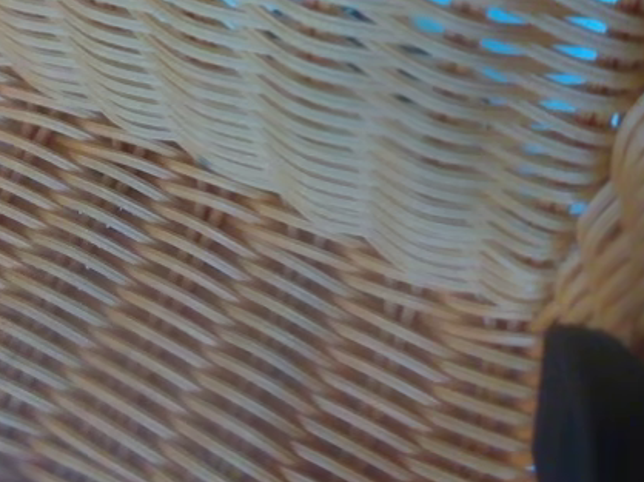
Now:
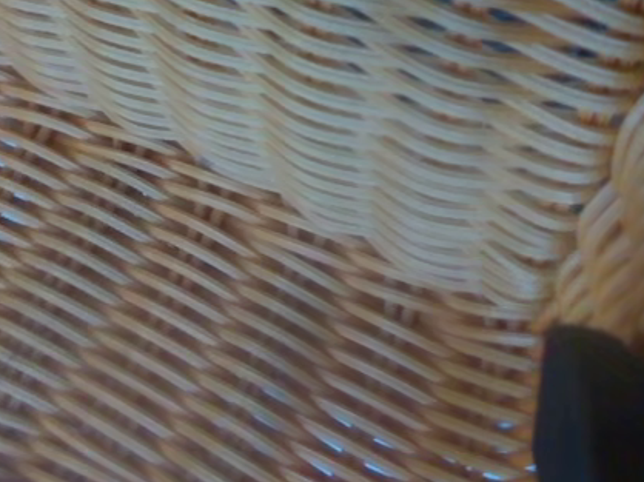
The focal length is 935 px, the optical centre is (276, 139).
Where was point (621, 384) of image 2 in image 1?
on the gripper
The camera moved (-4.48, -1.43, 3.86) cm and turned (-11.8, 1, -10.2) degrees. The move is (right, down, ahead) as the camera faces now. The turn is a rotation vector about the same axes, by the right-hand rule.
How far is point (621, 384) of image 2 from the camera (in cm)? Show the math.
Same point in image 1: it moves with the camera, so can't triangulate
Estimated depth ≈ 10.2 cm
